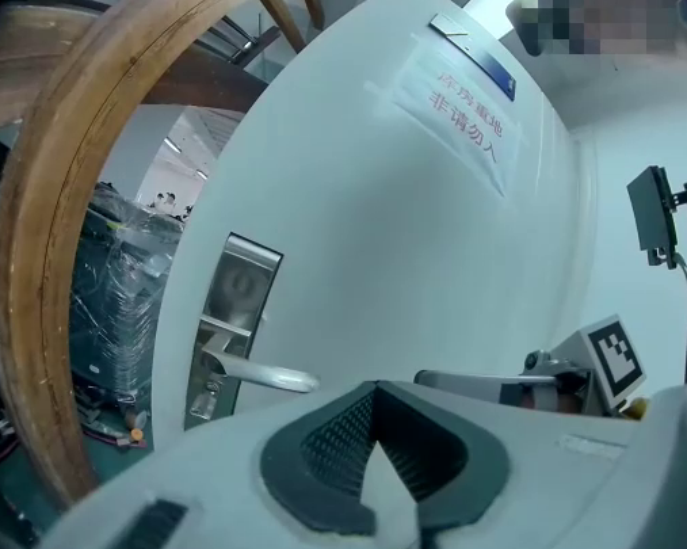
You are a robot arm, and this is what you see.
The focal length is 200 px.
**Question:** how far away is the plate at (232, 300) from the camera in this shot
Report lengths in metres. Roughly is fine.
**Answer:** ~0.23 metres

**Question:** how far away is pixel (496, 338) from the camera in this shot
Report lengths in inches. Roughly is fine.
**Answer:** ~14 inches

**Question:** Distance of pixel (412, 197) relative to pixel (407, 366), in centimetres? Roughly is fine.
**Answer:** ~26 centimetres

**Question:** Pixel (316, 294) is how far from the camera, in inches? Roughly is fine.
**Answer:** ~10 inches

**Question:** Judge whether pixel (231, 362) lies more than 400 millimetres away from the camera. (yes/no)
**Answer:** no

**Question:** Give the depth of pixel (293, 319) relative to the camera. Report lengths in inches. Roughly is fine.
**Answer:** ~10 inches

